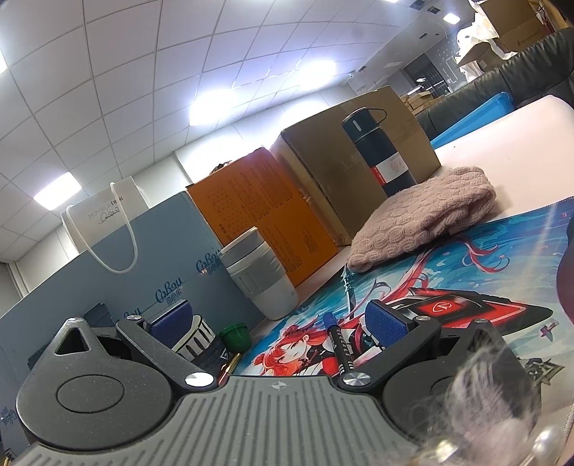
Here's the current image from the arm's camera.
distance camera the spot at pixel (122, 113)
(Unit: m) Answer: The depth is 2.2 m.
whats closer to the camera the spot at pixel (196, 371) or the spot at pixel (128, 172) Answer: It's the spot at pixel (196, 371).
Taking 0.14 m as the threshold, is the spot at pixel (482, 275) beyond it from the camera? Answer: Yes
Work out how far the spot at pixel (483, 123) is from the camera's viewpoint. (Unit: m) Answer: I'd say 0.7 m.
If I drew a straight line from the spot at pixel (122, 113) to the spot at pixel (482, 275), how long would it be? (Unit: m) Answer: The distance is about 3.0 m.
